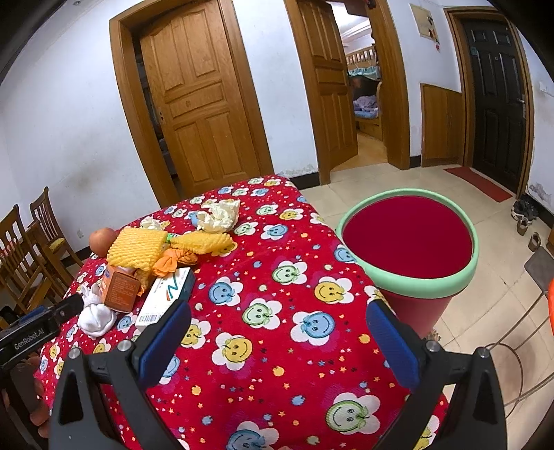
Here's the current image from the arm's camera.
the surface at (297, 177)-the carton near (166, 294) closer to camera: carton near (166, 294)
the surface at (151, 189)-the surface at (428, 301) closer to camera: surface at (428, 301)
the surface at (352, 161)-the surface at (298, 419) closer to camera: surface at (298, 419)
